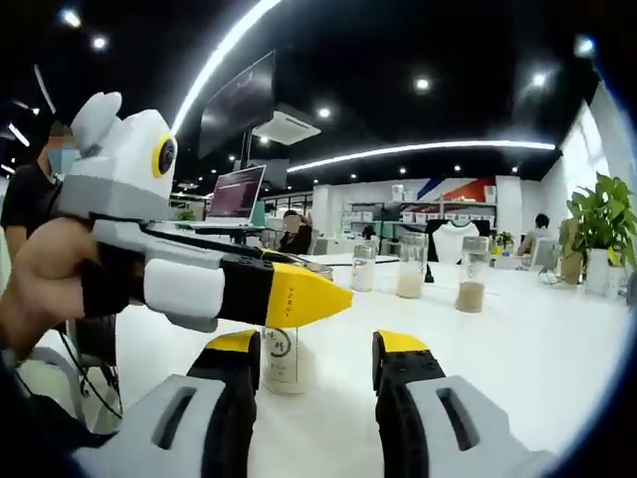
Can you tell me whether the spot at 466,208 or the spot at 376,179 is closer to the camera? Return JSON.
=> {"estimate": "spot at 466,208"}
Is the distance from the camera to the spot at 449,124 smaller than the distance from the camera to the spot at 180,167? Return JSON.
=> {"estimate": true}
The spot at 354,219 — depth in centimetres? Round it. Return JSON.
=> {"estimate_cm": 562}
